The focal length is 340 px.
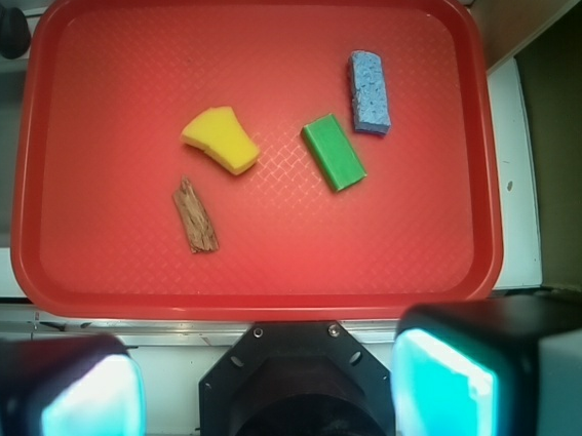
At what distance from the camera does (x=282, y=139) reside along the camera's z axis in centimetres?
29.0

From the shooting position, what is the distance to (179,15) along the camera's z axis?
29.4 centimetres

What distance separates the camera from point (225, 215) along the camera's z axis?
28.1cm

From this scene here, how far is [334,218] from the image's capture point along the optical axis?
288 millimetres

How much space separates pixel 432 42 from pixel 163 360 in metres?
0.37

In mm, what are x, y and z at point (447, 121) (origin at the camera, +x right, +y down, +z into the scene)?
(140, -86, 306)

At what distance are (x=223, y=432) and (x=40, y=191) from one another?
0.806 ft

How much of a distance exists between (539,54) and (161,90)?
1.133ft

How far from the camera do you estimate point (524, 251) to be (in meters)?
0.31

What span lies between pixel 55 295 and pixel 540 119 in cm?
45.3

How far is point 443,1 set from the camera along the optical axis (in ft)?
1.01

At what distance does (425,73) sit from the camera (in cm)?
30.8

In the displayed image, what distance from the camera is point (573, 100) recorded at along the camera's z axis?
27.1cm

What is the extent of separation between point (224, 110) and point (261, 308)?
0.513 ft

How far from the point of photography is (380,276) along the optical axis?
287 millimetres

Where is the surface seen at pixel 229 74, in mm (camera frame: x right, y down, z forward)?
(-54, -126, 292)

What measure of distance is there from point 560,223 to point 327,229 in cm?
20.6

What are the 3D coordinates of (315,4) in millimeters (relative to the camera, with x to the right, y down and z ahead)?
(23, -196, 305)
